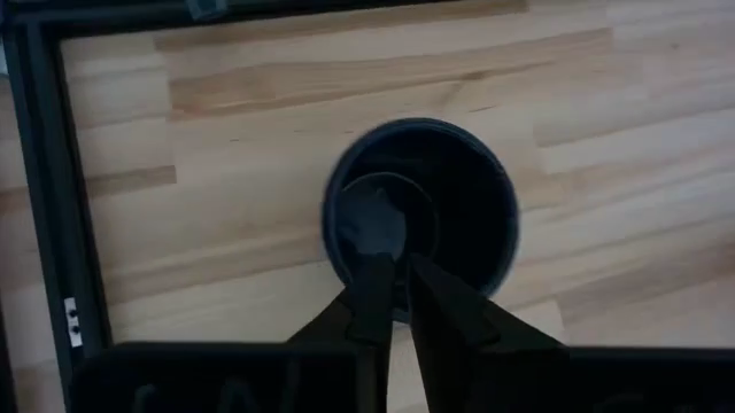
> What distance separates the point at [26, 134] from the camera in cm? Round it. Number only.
22
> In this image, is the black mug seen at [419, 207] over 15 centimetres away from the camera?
Yep.
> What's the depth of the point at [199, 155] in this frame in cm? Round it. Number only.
25
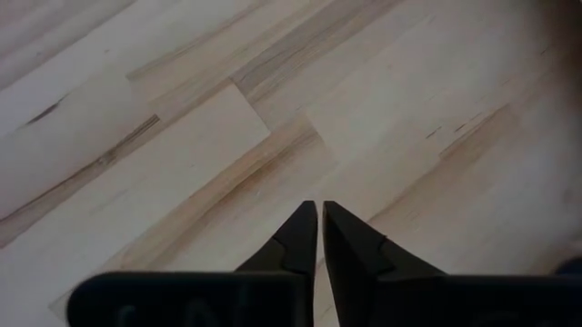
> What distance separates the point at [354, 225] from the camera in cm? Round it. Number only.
8
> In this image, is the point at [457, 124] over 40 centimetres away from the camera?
Nope.
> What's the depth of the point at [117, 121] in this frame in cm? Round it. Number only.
18
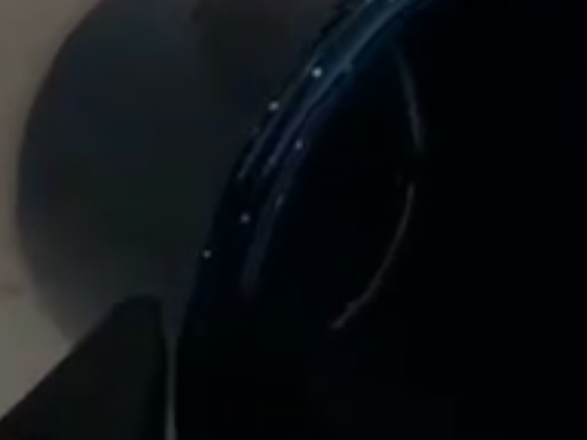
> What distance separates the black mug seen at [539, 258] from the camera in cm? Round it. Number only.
19
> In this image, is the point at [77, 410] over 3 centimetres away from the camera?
Yep.
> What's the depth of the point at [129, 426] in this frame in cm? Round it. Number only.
7
